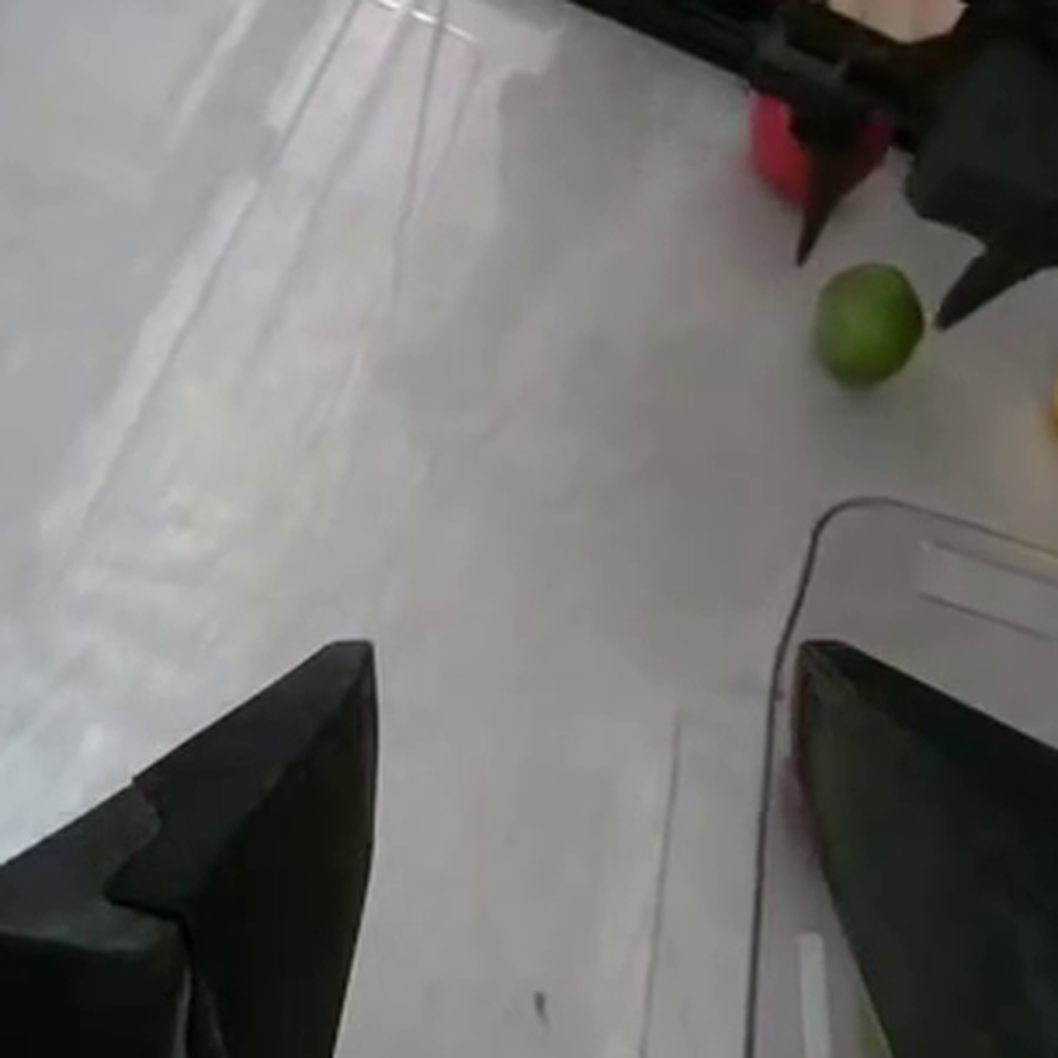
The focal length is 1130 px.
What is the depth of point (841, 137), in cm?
44.0
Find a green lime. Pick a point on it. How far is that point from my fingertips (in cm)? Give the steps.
Where the fingertips would meet: pixel (587, 699), depth ≈ 11.0 cm
Green lime: pixel (868, 303), depth ≈ 48.5 cm
Ahead = object depth - fingertip depth = 48.5 - 11.0 = 37.5 cm
Right of the fingertips ≈ 15.7 cm
Down from the fingertips ≈ -10.5 cm
Total distance = sqrt(ahead^2 + right^2 + down^2) = sqrt(37.5^2 + 15.7^2 + (-10.5)^2) = 42.0 cm
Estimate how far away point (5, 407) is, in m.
0.387
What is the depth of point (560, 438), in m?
0.450
